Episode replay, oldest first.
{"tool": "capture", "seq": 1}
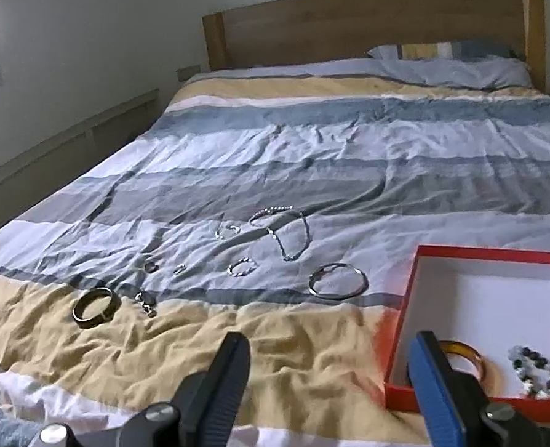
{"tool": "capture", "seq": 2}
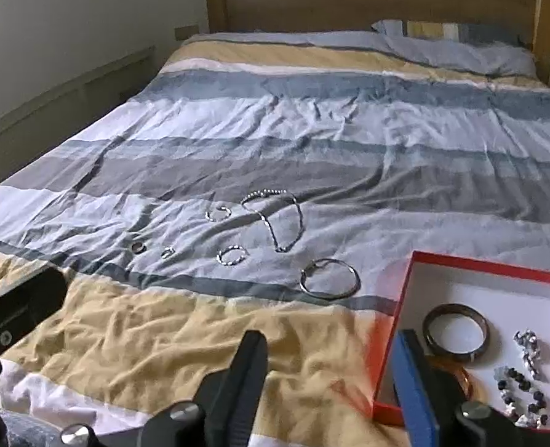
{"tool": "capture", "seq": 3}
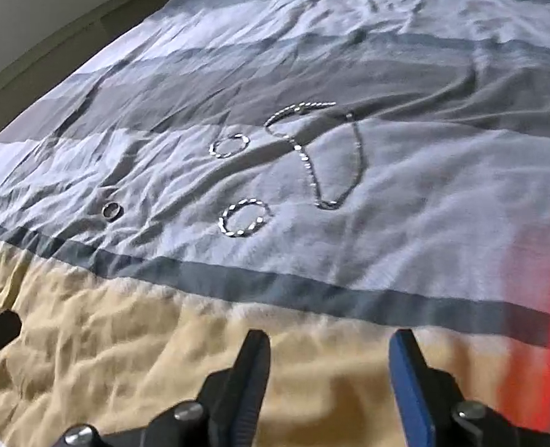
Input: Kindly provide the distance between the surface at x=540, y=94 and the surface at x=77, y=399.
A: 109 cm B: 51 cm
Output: B
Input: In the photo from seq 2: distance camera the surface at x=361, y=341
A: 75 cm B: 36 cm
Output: B
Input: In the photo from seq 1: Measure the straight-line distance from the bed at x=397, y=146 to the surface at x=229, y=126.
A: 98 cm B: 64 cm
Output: B
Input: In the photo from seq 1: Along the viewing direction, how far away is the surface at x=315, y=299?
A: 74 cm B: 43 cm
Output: B
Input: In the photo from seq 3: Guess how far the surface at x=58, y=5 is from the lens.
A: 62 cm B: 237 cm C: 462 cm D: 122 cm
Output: D
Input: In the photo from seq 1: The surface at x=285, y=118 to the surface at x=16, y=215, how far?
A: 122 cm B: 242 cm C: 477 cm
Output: A
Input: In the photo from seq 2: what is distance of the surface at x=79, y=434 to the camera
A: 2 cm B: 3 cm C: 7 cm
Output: C
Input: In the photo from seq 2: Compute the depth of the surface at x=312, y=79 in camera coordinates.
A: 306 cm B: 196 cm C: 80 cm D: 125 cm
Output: D
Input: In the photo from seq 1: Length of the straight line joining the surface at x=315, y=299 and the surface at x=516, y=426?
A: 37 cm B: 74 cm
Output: A
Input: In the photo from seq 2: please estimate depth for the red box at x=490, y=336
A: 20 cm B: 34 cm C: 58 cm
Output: B
